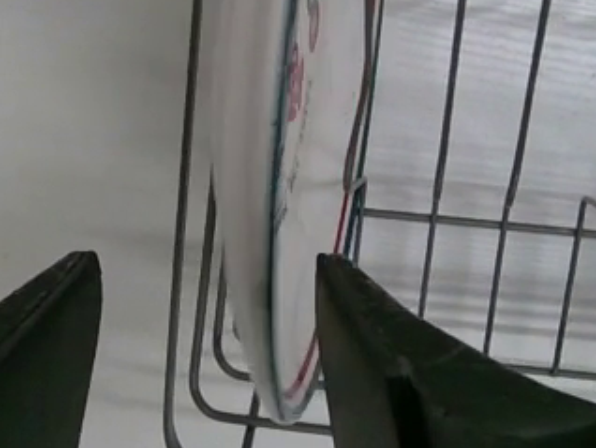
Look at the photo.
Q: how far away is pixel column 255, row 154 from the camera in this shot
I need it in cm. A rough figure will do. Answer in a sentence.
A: Pixel column 255, row 154 appears at a camera distance of 14 centimeters.
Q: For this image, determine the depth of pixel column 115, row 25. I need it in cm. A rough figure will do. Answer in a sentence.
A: Measured from the camera, pixel column 115, row 25 is 32 centimeters away.
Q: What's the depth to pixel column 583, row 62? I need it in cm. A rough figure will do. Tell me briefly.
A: The depth at pixel column 583, row 62 is 33 centimeters.
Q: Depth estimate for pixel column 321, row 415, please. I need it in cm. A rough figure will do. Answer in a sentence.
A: The estimated depth of pixel column 321, row 415 from the camera is 35 centimeters.
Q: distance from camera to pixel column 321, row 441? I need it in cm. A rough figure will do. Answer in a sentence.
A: Relative to the camera, pixel column 321, row 441 sits at a depth of 35 centimeters.
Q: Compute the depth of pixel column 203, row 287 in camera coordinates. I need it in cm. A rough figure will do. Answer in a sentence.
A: The distance between the lens and pixel column 203, row 287 is 34 centimeters.
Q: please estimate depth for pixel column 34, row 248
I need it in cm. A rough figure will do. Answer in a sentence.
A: The picture puts pixel column 34, row 248 at a depth of 33 centimeters.
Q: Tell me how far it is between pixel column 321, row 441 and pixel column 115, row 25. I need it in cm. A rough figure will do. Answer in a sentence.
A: The direct distance between pixel column 321, row 441 and pixel column 115, row 25 works out to 21 centimeters.
